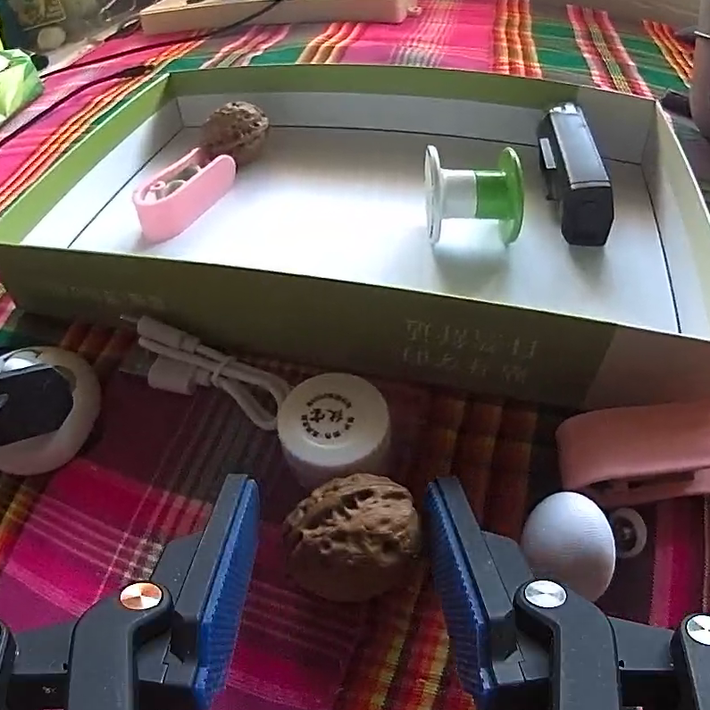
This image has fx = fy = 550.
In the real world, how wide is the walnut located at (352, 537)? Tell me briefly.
Something like 27mm.

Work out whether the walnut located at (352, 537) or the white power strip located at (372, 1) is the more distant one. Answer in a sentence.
That's the white power strip.

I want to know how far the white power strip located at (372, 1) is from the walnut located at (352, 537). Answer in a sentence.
I get 413mm.

